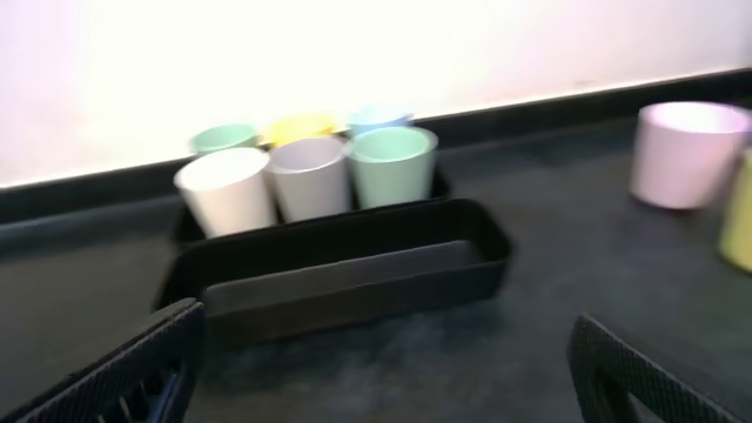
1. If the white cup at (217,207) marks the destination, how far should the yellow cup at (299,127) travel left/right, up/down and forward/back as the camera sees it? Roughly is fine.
Left by 2 in, down by 4 in and back by 5 in.
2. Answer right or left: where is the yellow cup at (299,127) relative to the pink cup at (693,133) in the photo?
Left.
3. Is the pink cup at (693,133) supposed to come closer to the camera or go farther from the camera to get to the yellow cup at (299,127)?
Farther.
